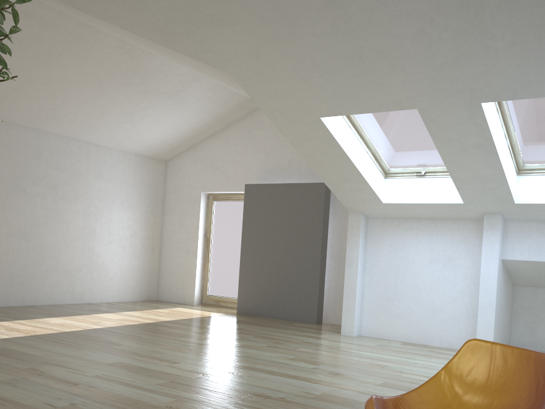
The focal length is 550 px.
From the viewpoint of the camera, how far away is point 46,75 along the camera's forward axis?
307 inches

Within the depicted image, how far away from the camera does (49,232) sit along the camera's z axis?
9.14 meters

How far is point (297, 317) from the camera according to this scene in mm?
8701

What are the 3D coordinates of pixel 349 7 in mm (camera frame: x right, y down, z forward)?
(592, -1489, 4301)

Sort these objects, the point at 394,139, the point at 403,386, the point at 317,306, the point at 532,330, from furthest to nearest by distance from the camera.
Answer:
the point at 317,306 > the point at 532,330 > the point at 394,139 > the point at 403,386

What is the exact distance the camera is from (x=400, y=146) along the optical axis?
6514 mm

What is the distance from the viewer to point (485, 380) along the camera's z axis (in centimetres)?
226

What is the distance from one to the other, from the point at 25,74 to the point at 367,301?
216 inches

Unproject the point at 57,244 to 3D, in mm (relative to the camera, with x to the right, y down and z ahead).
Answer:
(-3524, 673, 9242)

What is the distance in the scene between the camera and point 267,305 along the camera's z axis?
9064mm

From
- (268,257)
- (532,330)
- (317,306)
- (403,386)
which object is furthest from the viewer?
(268,257)

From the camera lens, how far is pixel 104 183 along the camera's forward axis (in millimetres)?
10025

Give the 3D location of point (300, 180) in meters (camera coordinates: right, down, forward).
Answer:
(0.48, -0.40, 9.35)

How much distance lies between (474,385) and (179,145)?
355 inches

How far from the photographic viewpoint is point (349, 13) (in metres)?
4.36

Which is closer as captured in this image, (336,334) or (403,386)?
(403,386)

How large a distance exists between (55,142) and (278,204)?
3.72 m

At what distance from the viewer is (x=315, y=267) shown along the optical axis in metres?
8.62

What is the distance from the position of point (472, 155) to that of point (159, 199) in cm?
700

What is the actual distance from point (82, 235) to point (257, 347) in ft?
15.9

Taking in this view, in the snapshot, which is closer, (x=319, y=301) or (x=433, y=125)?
(x=433, y=125)

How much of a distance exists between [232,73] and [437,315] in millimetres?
3916

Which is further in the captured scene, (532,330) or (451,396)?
(532,330)
